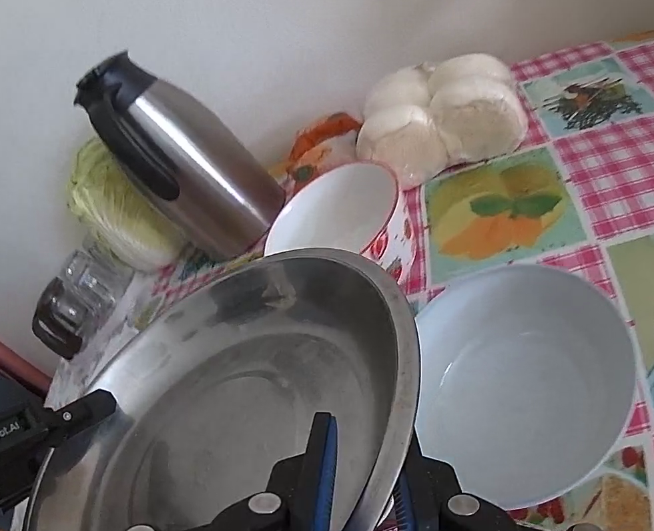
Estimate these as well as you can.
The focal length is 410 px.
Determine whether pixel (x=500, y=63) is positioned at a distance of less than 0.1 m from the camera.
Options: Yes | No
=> No
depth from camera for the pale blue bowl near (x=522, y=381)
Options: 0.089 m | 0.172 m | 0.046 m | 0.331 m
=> 0.172 m
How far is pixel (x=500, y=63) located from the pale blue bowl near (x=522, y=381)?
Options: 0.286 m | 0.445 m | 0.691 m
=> 0.286 m
